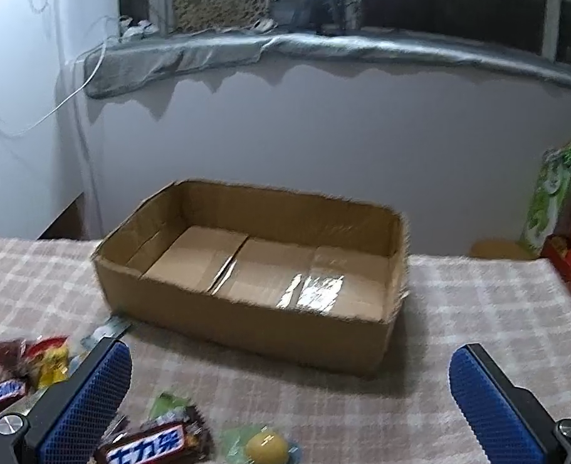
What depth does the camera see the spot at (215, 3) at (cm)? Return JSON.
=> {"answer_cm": 120.0}
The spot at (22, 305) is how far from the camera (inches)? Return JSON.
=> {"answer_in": 13.3}
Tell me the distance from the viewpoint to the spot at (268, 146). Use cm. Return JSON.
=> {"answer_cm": 78.7}
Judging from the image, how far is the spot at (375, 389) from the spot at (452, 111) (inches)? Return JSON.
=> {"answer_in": 25.5}
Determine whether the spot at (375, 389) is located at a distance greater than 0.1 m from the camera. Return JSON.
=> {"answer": true}
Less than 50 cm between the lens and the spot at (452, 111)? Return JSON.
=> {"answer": false}
